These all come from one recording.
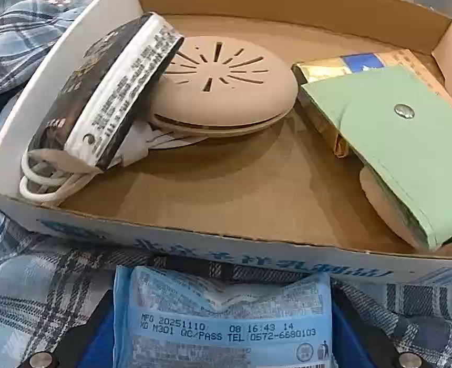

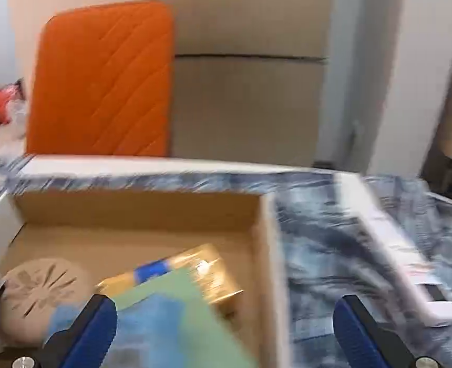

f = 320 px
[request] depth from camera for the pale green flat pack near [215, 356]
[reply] 14.8 cm
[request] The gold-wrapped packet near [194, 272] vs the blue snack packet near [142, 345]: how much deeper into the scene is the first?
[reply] 8.4 cm
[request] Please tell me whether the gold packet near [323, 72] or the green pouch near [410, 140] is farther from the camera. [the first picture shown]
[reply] The gold packet
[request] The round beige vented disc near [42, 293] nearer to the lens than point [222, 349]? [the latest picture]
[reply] Nope
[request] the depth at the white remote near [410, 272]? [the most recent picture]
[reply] 20.3 cm
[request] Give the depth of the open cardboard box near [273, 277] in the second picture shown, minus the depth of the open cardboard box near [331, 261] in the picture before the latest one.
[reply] 8.5 cm
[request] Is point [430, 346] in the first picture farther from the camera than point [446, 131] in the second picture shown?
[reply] Nope
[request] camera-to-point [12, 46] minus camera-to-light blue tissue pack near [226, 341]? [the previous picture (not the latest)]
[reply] 8.7 cm
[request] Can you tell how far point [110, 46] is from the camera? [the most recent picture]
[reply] 49.4 cm
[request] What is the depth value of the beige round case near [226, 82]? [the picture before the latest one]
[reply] 14.3 cm
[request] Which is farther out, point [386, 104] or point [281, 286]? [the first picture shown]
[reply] Point [386, 104]
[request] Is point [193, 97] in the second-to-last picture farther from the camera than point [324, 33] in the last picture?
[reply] Nope
